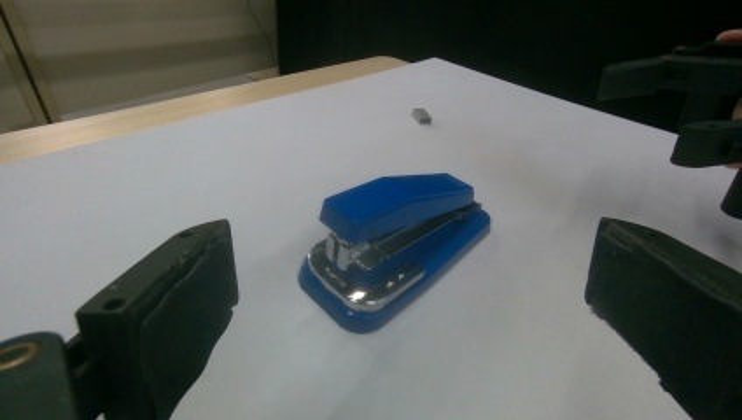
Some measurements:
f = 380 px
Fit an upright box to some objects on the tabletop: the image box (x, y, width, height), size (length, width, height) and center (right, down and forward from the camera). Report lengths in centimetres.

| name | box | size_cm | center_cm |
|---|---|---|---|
| blue stapler | [299, 173, 191, 159] | [12.8, 5.1, 5.7] | [2.8, 1.2, 21.4] |

